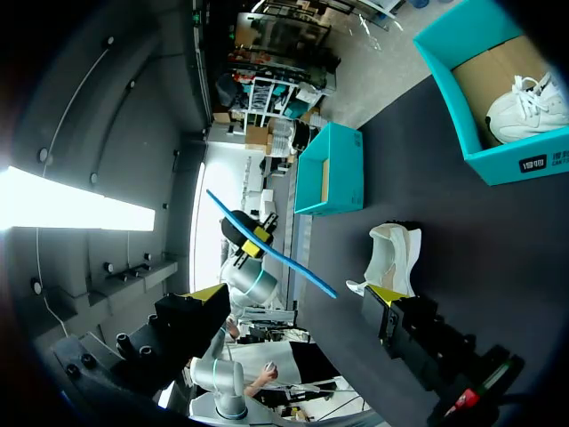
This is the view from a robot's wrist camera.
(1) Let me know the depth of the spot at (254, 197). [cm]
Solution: 429.5 cm
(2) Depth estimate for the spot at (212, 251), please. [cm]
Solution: 446.5 cm
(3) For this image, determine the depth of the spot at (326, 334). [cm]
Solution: 72.5 cm
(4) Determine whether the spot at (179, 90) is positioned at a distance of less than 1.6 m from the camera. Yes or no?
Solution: No
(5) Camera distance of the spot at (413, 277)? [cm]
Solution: 36.7 cm
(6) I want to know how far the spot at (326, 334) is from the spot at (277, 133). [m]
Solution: 2.824 m
